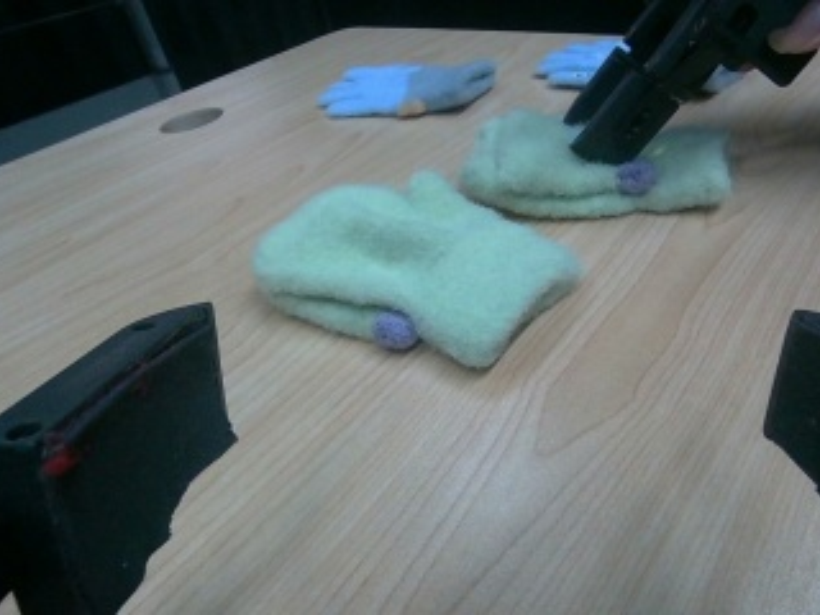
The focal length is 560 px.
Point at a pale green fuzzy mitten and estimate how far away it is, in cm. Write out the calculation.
Pixel: (377, 252)
Opposite edges: (282, 223), (556, 301)
Apparent size = sqrt((556 - 282)^2 + (301 - 223)^2) = 285 px
Physical size: about 11.0 cm
Distance = focal length * physical size / apparent size = 560 * 11.0 / 285 = 21.6 cm
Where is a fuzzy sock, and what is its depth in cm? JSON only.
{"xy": [403, 90], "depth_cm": 37.6}
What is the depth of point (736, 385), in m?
0.16
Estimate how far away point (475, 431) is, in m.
0.16
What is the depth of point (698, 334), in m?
0.18
